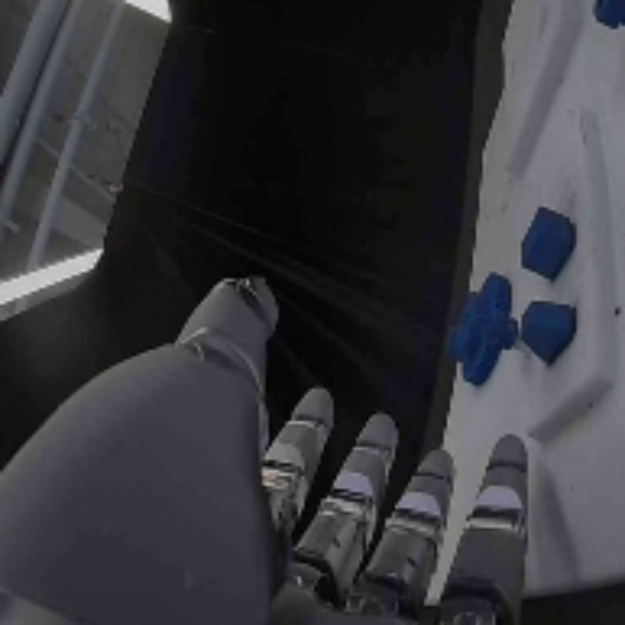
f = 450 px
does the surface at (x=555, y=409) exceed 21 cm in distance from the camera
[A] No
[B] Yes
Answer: A
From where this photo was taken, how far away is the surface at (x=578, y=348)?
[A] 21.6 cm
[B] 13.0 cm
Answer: B
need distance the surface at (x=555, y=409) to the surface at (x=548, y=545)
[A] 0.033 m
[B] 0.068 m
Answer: A
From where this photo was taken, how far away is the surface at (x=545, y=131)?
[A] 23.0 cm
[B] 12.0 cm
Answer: A
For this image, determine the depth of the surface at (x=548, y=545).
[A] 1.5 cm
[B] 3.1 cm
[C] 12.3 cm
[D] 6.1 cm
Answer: C
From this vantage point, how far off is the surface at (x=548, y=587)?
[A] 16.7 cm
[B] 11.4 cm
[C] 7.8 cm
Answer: B
